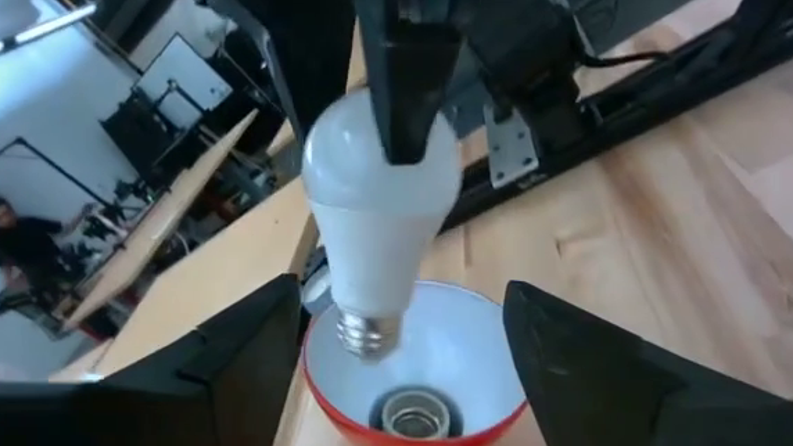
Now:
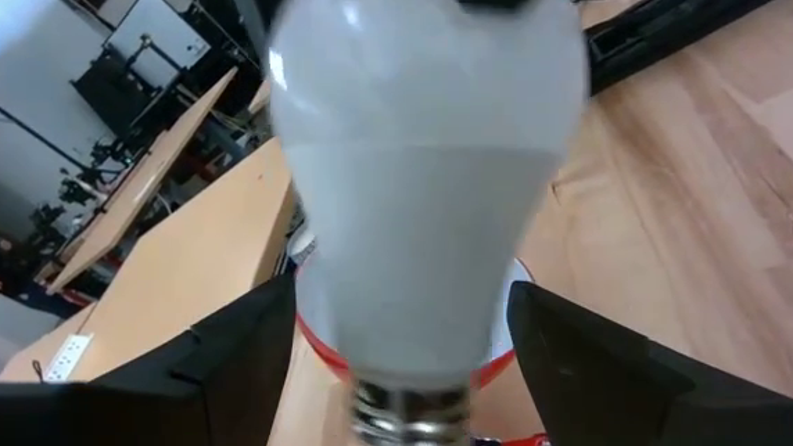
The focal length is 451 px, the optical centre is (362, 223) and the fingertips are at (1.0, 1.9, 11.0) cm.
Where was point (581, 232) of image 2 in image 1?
[586, 289]
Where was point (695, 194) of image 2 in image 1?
[691, 259]
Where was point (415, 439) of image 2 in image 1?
out of view
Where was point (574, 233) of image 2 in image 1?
[579, 290]
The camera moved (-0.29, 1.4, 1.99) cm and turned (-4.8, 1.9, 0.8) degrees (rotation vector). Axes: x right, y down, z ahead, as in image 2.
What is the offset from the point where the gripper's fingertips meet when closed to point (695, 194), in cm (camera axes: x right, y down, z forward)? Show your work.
In image 1: (691, 259)
Lens distortion: small
Without the rotation = (691, 259) rotated by (4.8, -1.9, -0.8) degrees = (668, 216)
Parallax in x = 668 - 695 = -27 px
Pixels from centre = 668 - 362 = 306 px
Depth = (focal length * move right - pixels from centre * move ahead) / parallax = (451 * (-0.29) - 306 * 1.99) / (-27) = (-130.79 - 608.94) / (-27) = -739.73 / (-27) = 27.4 cm
Right of the camera: about 20.5 cm
Down from the camera: about -1.8 cm
Offset = (right, down, depth) - fingertips = (20.5, -1.8, 27.4) - (1.0, 1.9, 11.0) = (19.5, -3.7, 16.4) cm
Between the fingers? no
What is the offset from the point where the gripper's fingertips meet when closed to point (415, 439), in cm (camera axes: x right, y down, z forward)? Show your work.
In image 1: out of view, so can't triangulate
Estimated depth: about 9.0 cm
Right of the camera = (x - centre x) * depth / focal length = (415 - 362) * 9.0 / 451 = 1.1 cm
Down from the camera = (y - centre y) * depth / focal length = (439 - 223) * 9.0 / 451 = 4.3 cm
Offset = (right, down, depth) - fingertips = (1.1, 4.3, 9.0) - (1.0, 1.9, 11.0) = (0.1, 2.4, -2.0) cm
Between the fingers? maybe
